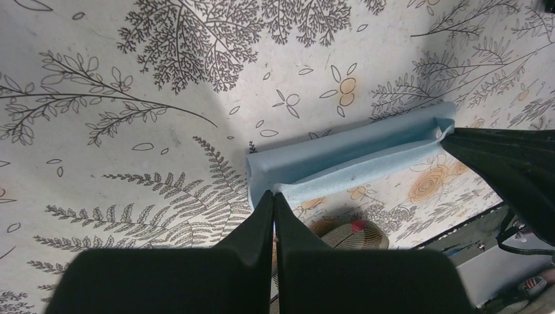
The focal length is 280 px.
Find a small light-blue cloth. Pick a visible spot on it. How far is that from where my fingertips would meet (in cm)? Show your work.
Where the fingertips would meet: at (274, 195), depth ~ 14.9 cm
Small light-blue cloth: at (311, 169), depth ~ 16.8 cm
Ahead = object depth - fingertip depth = 16.8 - 14.9 = 1.9 cm
Right of the fingertips ~ 2.1 cm
Down from the fingertips ~ -1.3 cm
Straight-line distance = sqrt(ahead**2 + right**2 + down**2) = sqrt(1.9**2 + 2.1**2 + (-1.3)**2) = 3.1 cm
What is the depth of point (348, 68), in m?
0.141
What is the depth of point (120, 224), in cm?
14.4
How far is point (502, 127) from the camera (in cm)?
23.5
